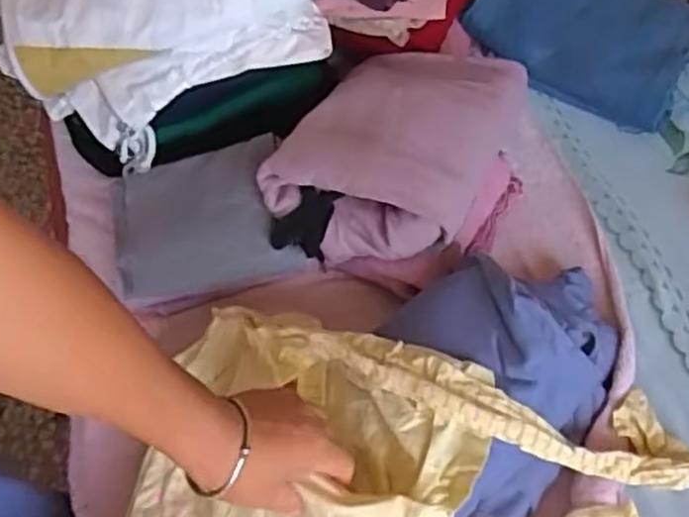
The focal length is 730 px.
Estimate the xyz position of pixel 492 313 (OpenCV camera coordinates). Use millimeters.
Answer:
(129, 45, 639)

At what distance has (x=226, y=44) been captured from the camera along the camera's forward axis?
735 mm

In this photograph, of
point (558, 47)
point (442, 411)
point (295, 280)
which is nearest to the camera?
point (442, 411)

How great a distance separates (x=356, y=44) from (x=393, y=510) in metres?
0.540

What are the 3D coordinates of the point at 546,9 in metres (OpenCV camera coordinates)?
(0.251, -0.309, 0.861)

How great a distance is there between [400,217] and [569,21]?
1.248 feet

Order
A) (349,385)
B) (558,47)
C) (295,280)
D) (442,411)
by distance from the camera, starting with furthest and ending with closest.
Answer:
(558,47)
(295,280)
(349,385)
(442,411)

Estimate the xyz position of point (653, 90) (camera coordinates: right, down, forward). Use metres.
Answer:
(0.363, -0.197, 0.820)

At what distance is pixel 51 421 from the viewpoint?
51.30 inches

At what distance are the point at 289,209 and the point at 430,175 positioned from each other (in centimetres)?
14.6

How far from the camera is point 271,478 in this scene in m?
0.494

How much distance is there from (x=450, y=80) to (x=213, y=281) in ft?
1.066

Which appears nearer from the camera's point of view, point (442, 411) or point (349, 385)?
point (442, 411)

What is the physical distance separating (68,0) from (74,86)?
0.091 meters

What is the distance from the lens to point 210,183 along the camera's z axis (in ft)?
2.520

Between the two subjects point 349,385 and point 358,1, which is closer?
point 349,385

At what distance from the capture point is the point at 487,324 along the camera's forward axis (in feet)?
2.087

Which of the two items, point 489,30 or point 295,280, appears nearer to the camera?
point 295,280

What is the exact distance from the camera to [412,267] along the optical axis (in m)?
0.710

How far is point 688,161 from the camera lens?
2.686 feet

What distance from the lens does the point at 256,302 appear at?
764 millimetres

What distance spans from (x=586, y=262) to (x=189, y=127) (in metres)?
0.456

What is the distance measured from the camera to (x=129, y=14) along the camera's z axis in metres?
0.728
